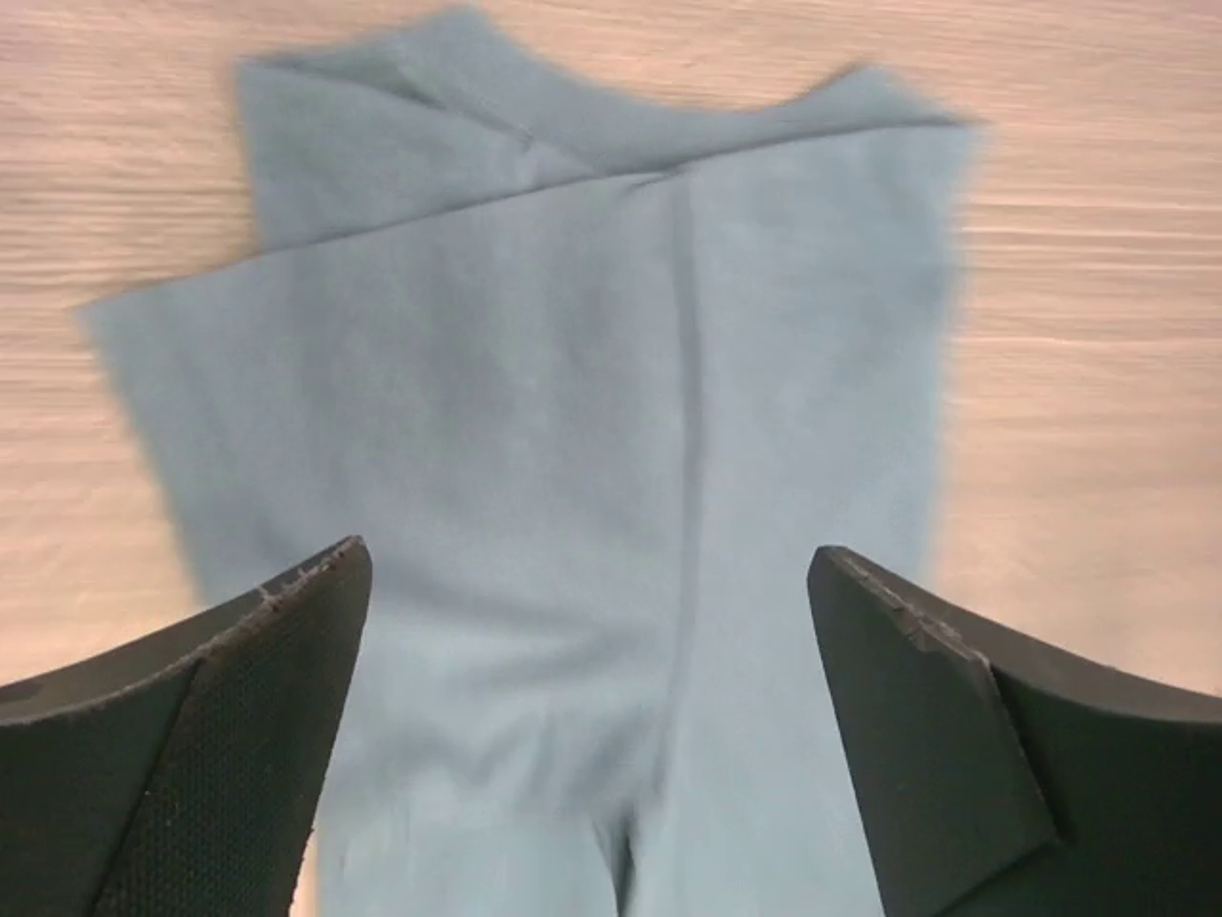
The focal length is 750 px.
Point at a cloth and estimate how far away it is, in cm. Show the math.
Location: (566, 339)
Endpoints: (143, 435), (929, 517)
Size in pixels = √((929 - 143)² + (517 - 435)²) = 790 px
True size ≈ 29.1 cm
Distance from the camera = focal length · true size / size in pixels = 750 · 29.1 / 790 = 27.6 cm
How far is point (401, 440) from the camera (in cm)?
25.2
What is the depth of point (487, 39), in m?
0.247
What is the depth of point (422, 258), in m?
0.248
